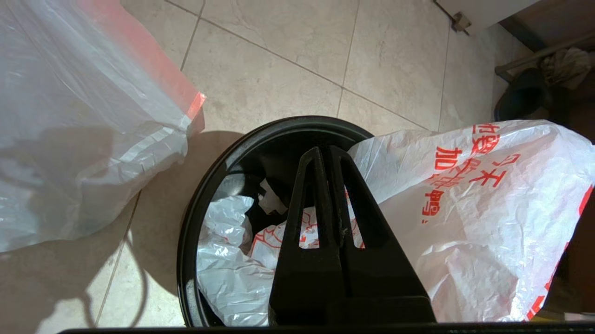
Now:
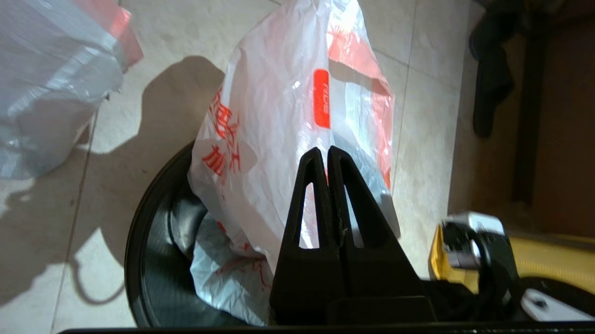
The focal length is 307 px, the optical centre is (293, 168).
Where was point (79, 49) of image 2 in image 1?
[157, 129]
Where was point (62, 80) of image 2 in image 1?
[134, 154]
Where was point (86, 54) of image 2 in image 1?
[162, 133]
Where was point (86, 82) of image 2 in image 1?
[154, 155]
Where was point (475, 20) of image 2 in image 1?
[500, 92]
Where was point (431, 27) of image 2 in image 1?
[458, 98]
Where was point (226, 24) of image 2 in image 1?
[271, 94]
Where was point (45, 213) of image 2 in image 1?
[84, 272]
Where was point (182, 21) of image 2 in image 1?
[233, 91]
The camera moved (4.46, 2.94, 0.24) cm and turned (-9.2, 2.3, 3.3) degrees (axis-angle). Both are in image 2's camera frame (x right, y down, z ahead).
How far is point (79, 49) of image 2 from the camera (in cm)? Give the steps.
Match in image 1: (157, 129)
Lens distortion: small
With the camera's turn undone = (157, 129) rotated by (9.2, -2.3, -3.3) degrees = (134, 85)
Shift in x = 134 - 79 = 55 px
Pixels from centre = 134 - 293 = -159 px
Depth = (focal length * move right - pixels from centre * move ahead) / shift = (307 * 4.46 - (-159) * 0.24) / 55 = (1369.22 - (-38.16)) / 55 = 1407.38 / 55 = 25.6 cm
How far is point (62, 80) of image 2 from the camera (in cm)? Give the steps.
Match in image 1: (134, 154)
Lens distortion: small
With the camera's turn undone = (134, 154) rotated by (9.2, -2.3, -3.3) degrees = (113, 113)
Shift in x = 113 - 62 = 51 px
Pixels from centre = 113 - 293 = -180 px
Depth = (focal length * move right - pixels from centre * move ahead) / shift = (307 * 4.46 - (-180) * 0.24) / 51 = (1369.22 - (-43.2)) / 51 = 1412.42 / 51 = 27.7 cm
